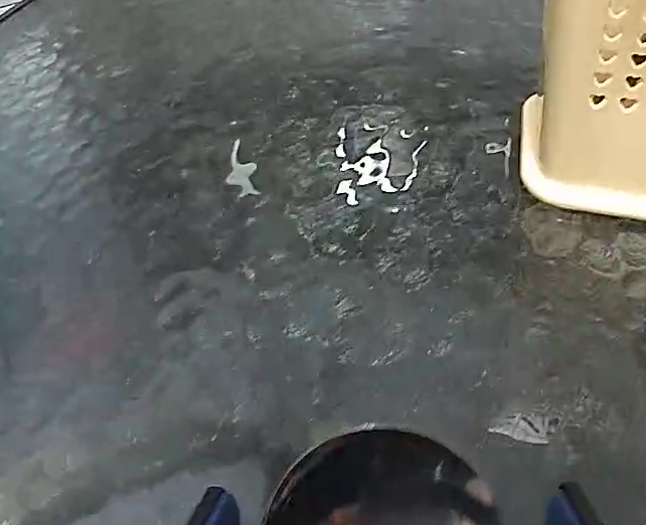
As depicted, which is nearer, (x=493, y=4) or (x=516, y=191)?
(x=516, y=191)

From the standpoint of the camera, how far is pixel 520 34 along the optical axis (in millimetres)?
264

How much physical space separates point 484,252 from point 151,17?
24.6 centimetres

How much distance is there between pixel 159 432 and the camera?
144 millimetres

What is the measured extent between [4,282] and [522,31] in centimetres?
24.2

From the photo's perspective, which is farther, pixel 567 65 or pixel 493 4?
pixel 493 4

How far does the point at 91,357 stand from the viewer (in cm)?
16.2

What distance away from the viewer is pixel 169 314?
0.169m

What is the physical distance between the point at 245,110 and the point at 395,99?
0.191 ft

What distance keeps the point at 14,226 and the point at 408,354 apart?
150 millimetres

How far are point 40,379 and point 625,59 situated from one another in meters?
0.178

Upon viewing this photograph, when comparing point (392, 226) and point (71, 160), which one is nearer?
point (392, 226)

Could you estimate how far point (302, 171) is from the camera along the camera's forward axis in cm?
20.5

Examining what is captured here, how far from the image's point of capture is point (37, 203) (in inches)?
8.37

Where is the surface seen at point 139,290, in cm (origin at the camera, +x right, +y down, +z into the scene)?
(-5.4, 0.7, 17.7)

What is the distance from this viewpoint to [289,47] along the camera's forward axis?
0.270 m

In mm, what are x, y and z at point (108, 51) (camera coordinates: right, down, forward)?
(-113, -110, 295)

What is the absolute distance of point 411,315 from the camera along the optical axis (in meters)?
0.160

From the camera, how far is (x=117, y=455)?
141 millimetres

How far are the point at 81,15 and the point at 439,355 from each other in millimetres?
317

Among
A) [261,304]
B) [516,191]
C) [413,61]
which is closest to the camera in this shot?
[261,304]

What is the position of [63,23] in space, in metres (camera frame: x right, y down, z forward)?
(-0.160, -0.148, 0.336)

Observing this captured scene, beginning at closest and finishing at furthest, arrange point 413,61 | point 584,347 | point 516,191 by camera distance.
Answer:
point 584,347, point 516,191, point 413,61
